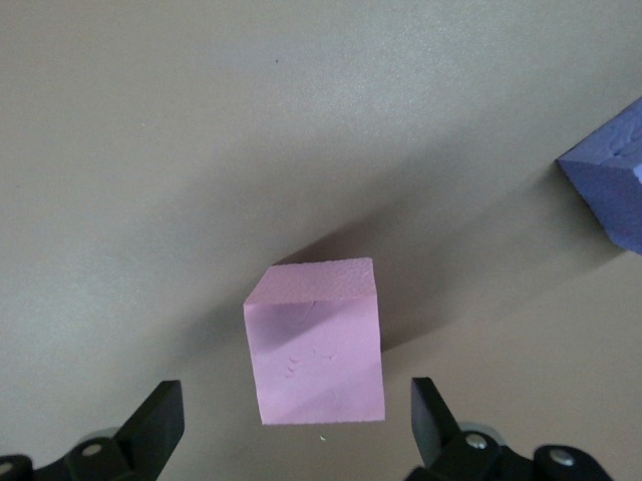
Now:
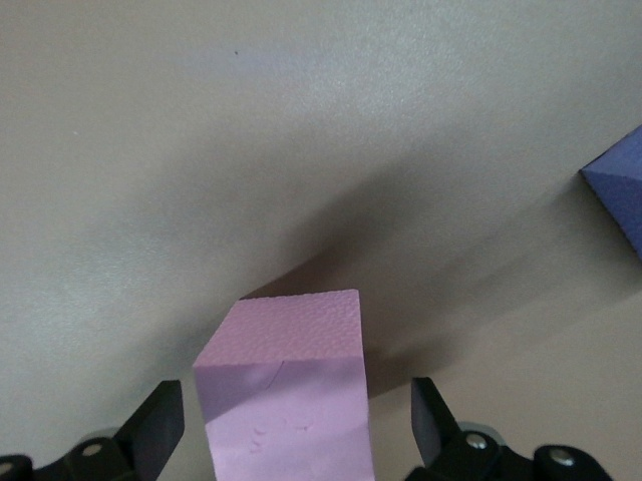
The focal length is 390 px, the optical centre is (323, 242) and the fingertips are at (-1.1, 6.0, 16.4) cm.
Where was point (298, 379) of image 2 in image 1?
[325, 317]
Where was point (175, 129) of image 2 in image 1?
[223, 124]
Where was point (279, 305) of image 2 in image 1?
[306, 268]
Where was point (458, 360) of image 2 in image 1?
[455, 320]
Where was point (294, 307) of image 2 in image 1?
[319, 269]
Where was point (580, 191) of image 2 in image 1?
[556, 177]
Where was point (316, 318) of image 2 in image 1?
[338, 275]
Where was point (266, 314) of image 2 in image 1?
[296, 274]
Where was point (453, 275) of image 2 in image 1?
[451, 246]
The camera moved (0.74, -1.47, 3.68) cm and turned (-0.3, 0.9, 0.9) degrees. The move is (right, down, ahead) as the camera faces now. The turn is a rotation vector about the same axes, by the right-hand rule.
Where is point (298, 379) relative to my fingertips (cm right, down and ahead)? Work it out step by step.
Same point in image 1: (325, 317)
Lens distortion: small
Without the rotation = (325, 317) rotated by (0.3, -0.9, -0.9) degrees = (320, 315)
Shift in y = 315 − 379 = -64 px
Pixels from centre = 315 − 242 = 73 px
Depth = (focal length × move down − pixels from centre × move ahead) ÷ shift = (390 × (-1.47) − 73 × 3.68) ÷ (-64) = (-573.3 − 268.64) ÷ (-64) = -841.94 ÷ (-64) = 13.2 cm
Right of the camera = (x − centre x) × depth ÷ focal length = (298 − 323) × 13.2 ÷ 390 = -0.8 cm
Down from the camera = (y − centre y) × depth ÷ focal length = (379 − 242) × 13.2 ÷ 390 = 4.6 cm
From the fingertips = (right, down, depth) − fingertips = (-0.8, 4.6, 13.2) − (-1.1, 6.0, 16.4) = (0.3, -1.4, -3.2) cm
Would the fingertips close on that exact spot? maybe
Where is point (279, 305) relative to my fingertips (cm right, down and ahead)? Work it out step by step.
Same point in image 1: (306, 268)
Lens distortion: small
Without the rotation = (306, 268) rotated by (0.3, -0.9, -0.9) degrees = (300, 266)
Shift in y = 266 − 305 = -39 px
Pixels from centre = 266 − 242 = 24 px
Depth = (focal length × move down − pixels from centre × move ahead) ÷ shift = (390 × (-1.47) − 24 × 3.68) ÷ (-39) = (-573.3 − 88.32) ÷ (-39) = -661.62 ÷ (-39) = 17.0 cm
Right of the camera = (x − centre x) × depth ÷ focal length = (279 − 323) × 17.0 ÷ 390 = -1.9 cm
Down from the camera = (y − centre y) × depth ÷ focal length = (305 − 242) × 17.0 ÷ 390 = 2.7 cm
From the fingertips = (right, down, depth) − fingertips = (-1.9, 2.7, 17.0) − (-1.1, 6.0, 16.4) = (-0.8, -3.3, 0.6) cm
Would the fingertips close on that exact spot? no
